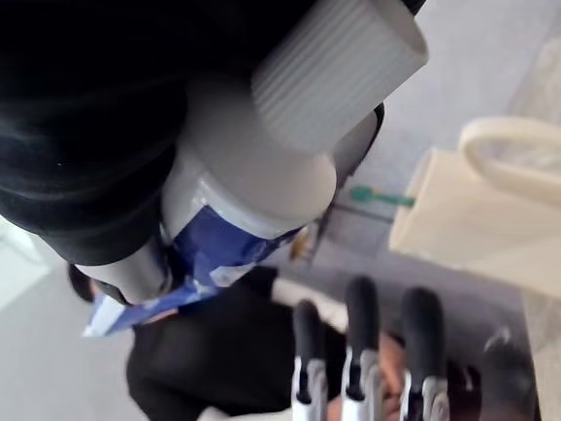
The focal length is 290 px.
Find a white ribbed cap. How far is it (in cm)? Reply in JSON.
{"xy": [354, 48], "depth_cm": 5.5}
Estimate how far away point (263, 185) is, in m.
0.069
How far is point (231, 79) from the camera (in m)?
0.066
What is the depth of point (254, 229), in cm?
7.2
